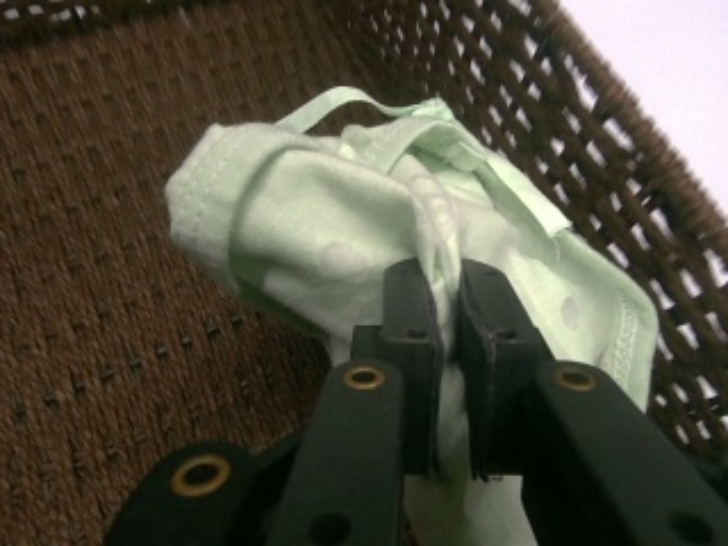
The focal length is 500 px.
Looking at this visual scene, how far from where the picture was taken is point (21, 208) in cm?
22.8

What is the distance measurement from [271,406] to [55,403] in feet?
0.276

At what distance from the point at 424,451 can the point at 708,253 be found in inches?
3.38

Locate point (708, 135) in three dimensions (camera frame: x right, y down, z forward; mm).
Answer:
(199, -79, 272)

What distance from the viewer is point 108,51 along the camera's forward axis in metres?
0.262

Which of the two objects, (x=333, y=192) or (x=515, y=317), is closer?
(x=515, y=317)

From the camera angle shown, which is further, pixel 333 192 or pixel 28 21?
pixel 28 21

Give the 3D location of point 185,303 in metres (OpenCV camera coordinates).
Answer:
(-0.076, 0.013, 0.216)

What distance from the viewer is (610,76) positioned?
0.123m

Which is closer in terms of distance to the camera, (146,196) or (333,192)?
(333,192)

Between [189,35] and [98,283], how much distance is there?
14.3cm

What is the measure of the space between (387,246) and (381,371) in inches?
1.68

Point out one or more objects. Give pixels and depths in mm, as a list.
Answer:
- pale green cloth (362,233): 109 mm

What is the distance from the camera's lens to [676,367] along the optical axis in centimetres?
12.4

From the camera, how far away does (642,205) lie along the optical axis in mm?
125

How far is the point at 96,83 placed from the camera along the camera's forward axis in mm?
254

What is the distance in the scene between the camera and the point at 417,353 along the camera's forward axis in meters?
0.077

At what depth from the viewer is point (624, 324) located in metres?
0.124
